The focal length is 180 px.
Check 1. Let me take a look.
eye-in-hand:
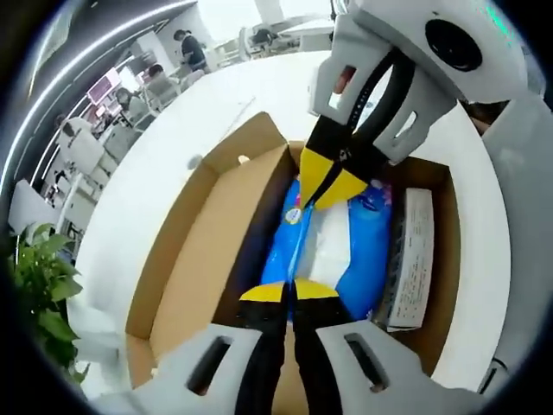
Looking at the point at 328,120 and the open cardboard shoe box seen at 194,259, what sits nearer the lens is the point at 328,120.
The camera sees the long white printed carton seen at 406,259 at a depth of 11 cm.
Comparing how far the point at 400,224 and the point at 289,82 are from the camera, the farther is the point at 289,82.
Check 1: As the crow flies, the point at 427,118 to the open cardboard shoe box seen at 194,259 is 23 cm.
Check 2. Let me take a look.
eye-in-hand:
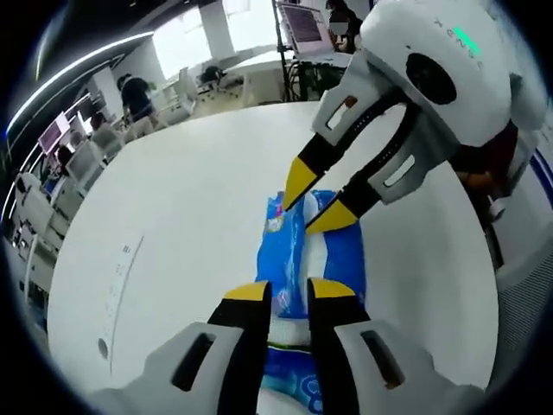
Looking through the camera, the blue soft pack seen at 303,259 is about 14 cm away.
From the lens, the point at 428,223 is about 19 cm away.
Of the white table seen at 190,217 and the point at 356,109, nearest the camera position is the point at 356,109.
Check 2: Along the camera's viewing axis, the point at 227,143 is 38 cm out.
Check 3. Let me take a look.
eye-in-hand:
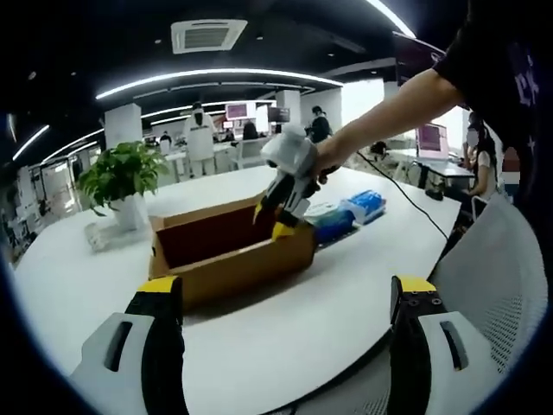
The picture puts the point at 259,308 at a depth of 26 cm.
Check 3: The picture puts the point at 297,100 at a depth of 627 cm.
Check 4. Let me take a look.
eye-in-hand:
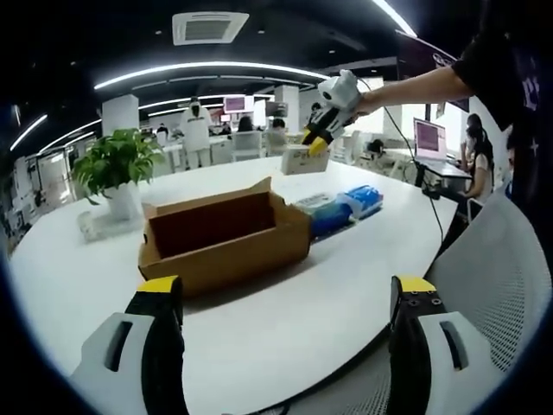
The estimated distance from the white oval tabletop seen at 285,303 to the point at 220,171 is 86 cm.
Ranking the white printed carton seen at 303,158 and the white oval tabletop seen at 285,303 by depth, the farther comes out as the white printed carton.
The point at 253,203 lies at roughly 42 cm from the camera.
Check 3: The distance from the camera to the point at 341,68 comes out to 404 cm.
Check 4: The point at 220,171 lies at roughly 96 cm from the camera.
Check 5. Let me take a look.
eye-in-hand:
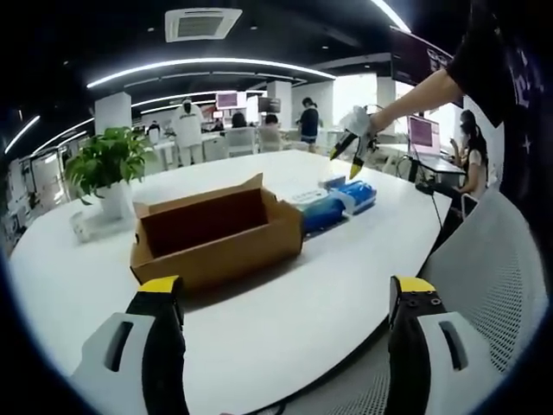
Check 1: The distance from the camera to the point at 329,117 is 9 cm.
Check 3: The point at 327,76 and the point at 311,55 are 138 cm apart.
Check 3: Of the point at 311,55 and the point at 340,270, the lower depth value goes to the point at 340,270.
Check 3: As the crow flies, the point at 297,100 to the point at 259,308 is 722 cm.
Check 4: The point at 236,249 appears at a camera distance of 25 cm.
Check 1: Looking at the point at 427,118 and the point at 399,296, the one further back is the point at 399,296.
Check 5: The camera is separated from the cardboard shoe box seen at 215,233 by 38 cm.
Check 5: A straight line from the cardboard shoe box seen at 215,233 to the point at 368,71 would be 595 cm long.
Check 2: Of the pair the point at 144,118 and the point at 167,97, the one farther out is the point at 167,97.
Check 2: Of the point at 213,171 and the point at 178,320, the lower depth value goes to the point at 178,320.
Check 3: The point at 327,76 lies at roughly 463 cm from the camera.
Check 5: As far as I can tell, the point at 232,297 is 25 cm from the camera.
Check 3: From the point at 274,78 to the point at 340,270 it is 605 cm.
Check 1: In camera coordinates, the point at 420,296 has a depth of 9 cm.
